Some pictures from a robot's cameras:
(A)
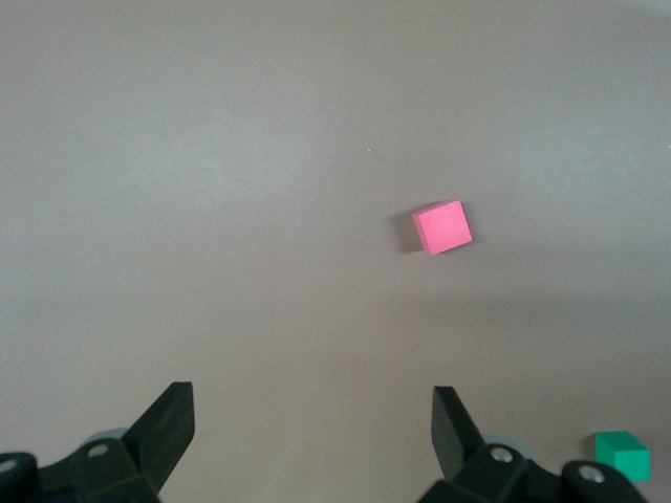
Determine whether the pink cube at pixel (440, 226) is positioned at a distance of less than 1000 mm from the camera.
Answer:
yes
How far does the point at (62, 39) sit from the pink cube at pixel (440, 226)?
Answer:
620 mm
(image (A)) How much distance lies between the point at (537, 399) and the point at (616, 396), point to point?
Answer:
124 mm
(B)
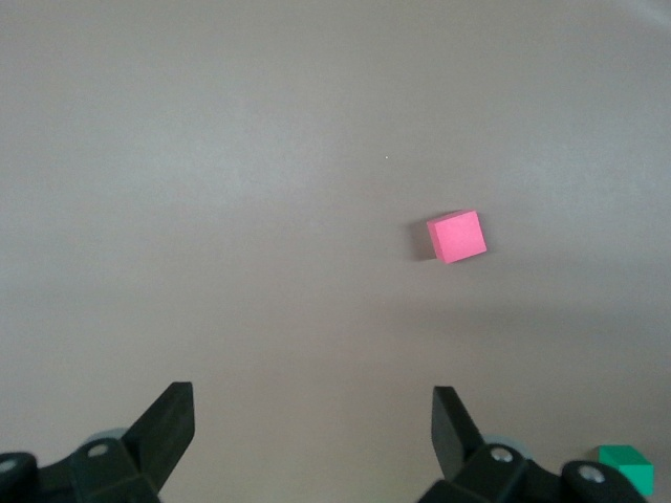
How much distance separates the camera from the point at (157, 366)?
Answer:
667 mm
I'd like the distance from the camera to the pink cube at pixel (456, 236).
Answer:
563 mm
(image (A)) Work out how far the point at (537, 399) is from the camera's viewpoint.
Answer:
644 mm
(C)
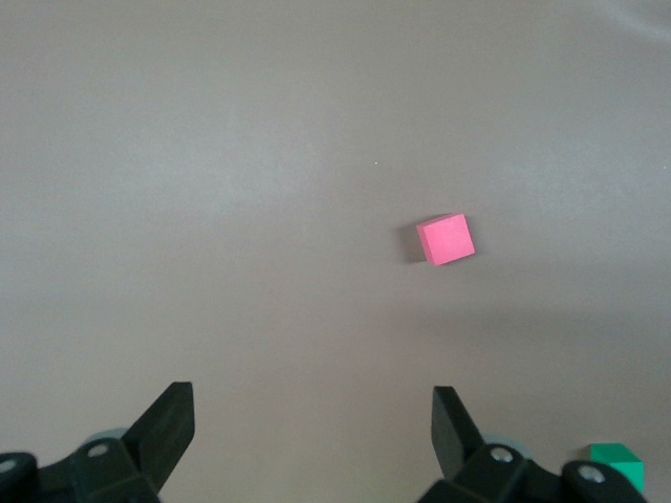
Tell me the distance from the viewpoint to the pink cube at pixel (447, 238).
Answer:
575 mm
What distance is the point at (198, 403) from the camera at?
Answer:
676 mm
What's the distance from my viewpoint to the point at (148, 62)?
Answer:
616 mm
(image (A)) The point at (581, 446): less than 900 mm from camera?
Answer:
yes
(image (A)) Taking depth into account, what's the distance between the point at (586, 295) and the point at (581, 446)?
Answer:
253 mm
